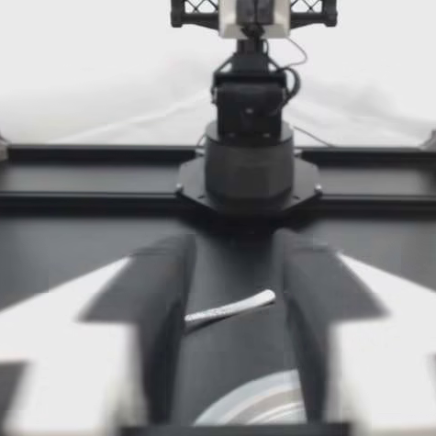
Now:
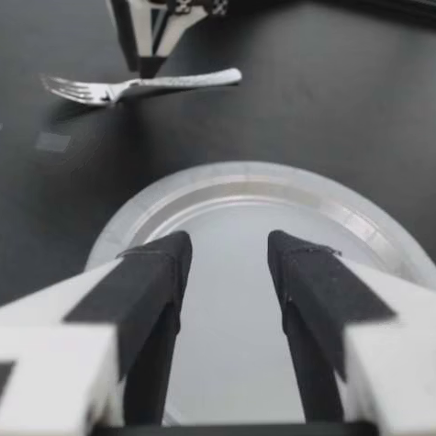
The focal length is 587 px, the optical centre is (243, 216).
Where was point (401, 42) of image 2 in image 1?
[412, 237]
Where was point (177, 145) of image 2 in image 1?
[228, 368]
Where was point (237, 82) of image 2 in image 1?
[272, 301]
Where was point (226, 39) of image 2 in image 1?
[256, 266]
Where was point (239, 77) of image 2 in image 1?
[273, 297]
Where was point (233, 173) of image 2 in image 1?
[282, 384]
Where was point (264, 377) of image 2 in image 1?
out of view
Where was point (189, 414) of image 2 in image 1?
out of view
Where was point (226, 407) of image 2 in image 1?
out of view
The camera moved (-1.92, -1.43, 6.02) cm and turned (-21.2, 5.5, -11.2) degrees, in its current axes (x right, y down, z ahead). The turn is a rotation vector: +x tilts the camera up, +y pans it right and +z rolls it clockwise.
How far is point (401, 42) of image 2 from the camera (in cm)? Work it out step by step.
Match in image 1: (412, 237)
Lens distortion: small
Without the rotation = (412, 237) rotated by (21.2, -5.5, 11.2) degrees = (373, 44)
Disparity in x = 373 − 401 = -28 px
Pixels from centre = 373 − 243 = 130 px
Depth = (focal length × move right − pixels from centre × move ahead) ÷ disparity = (587 × (-1.92) − 130 × 6.02) ÷ (-28) = (-1127.04 − 782.6) ÷ (-28) = -1909.64 ÷ (-28) = 68.2 cm
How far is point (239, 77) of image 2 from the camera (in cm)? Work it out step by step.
Match in image 1: (273, 297)
Lens distortion: small
Without the rotation = (273, 297) rotated by (21.2, -5.5, 11.2) degrees = (221, 77)
Disparity in x = 221 − 239 = -18 px
Pixels from centre = 221 − 243 = -22 px
Depth = (focal length × move right − pixels from centre × move ahead) ÷ disparity = (587 × (-1.92) − (-22) × 6.02) ÷ (-18) = (-1127.04 − (-132.44)) ÷ (-18) = -994.6 ÷ (-18) = 55.3 cm
